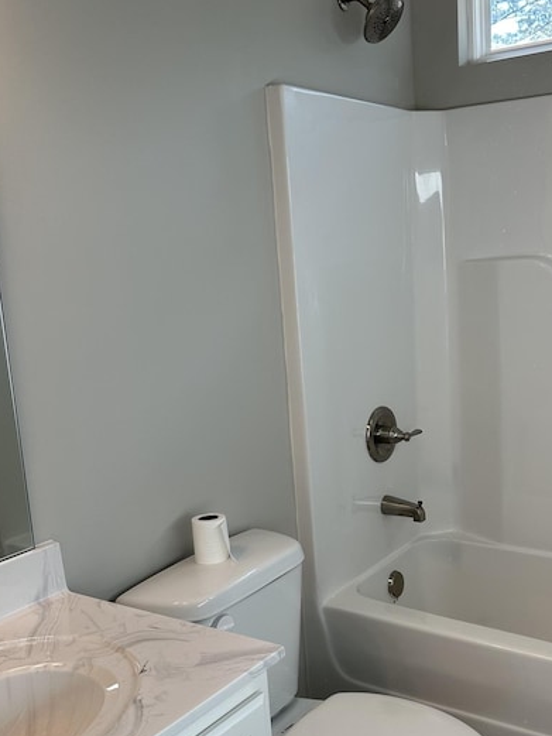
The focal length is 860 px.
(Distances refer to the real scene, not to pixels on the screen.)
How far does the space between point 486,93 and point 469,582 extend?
162cm

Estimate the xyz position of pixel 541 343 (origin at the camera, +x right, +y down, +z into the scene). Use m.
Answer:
(0.85, -0.08, 2.72)

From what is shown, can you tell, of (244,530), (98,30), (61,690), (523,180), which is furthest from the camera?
(523,180)

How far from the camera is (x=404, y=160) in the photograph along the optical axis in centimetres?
275

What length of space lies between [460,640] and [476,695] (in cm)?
16

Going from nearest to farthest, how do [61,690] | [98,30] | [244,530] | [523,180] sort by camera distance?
[61,690] → [98,30] → [244,530] → [523,180]

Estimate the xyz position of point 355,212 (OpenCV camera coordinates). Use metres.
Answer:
(0.23, -0.45, 2.53)

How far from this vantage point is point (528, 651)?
2.08m

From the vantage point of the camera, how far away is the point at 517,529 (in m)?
2.85

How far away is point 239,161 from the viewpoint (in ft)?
7.14

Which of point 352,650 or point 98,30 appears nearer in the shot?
point 98,30

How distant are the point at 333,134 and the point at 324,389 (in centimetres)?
71

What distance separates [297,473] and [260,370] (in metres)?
0.33

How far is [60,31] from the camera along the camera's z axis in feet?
5.66

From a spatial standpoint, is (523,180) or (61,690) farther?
(523,180)

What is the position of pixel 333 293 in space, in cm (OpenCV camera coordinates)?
(17, -21, 245)

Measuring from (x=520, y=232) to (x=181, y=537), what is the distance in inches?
58.1

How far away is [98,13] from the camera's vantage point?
1.80 metres

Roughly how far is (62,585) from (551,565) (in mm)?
1702

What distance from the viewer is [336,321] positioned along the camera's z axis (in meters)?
2.47

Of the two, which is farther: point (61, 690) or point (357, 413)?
point (357, 413)

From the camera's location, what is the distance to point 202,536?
194 cm

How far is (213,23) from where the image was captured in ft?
6.83
